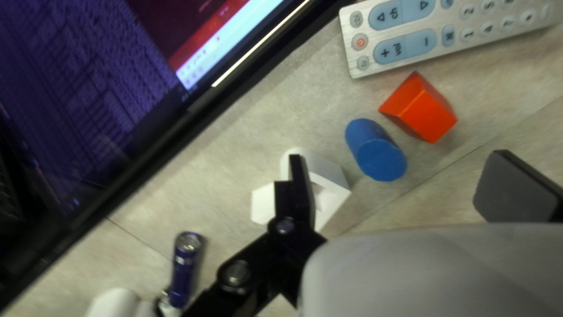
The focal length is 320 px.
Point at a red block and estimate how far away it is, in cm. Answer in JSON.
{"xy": [419, 108], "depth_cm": 22.7}
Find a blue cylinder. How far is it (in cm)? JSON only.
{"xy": [381, 156], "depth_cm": 23.5}
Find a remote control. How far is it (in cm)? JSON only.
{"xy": [404, 44], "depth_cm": 21.3}
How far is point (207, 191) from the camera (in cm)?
28.9
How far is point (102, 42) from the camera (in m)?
0.236
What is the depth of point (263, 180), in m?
0.286
